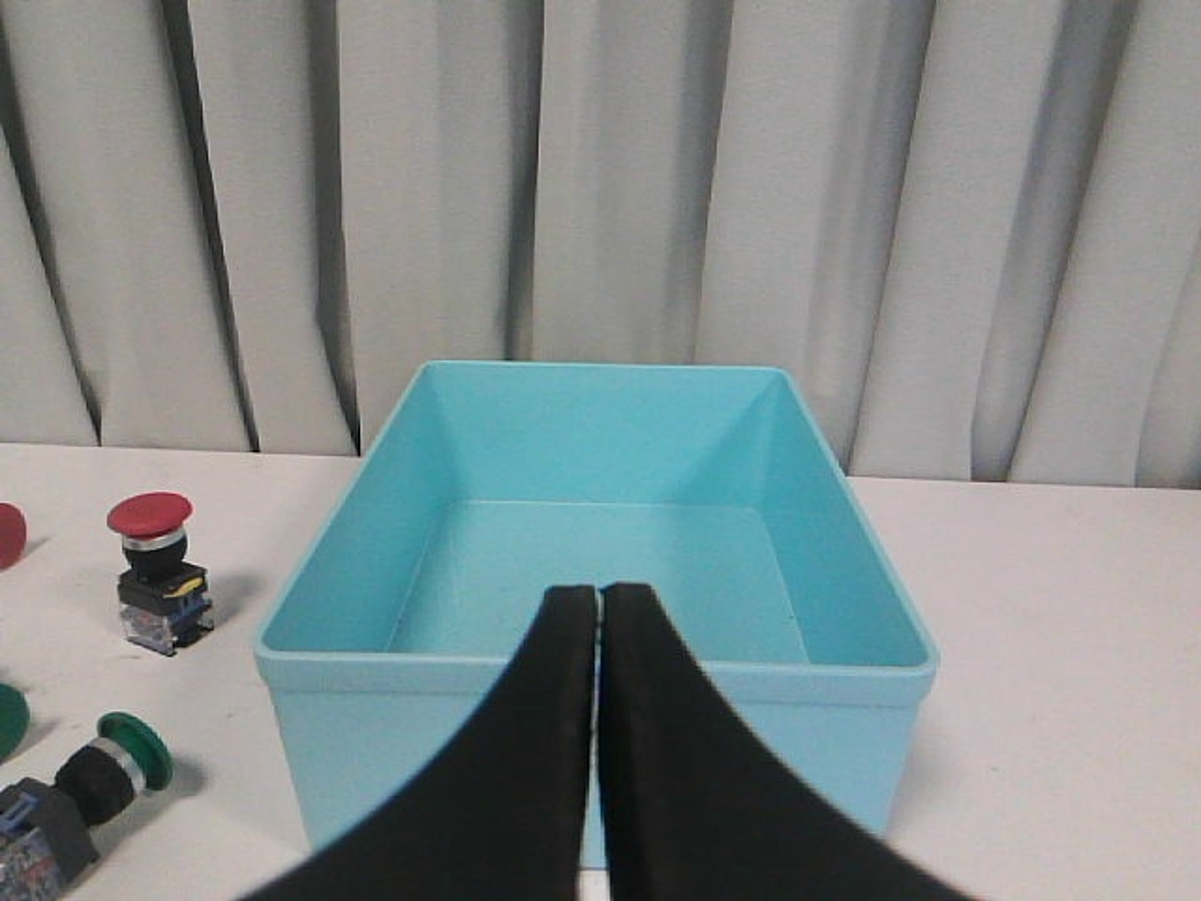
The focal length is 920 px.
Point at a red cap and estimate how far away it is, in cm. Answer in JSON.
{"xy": [10, 517], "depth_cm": 53.8}
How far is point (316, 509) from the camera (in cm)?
60.9
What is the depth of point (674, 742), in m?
0.078
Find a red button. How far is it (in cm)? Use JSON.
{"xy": [152, 515], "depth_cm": 45.1}
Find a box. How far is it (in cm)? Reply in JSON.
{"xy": [515, 479], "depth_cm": 61.2}
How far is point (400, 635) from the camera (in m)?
0.477
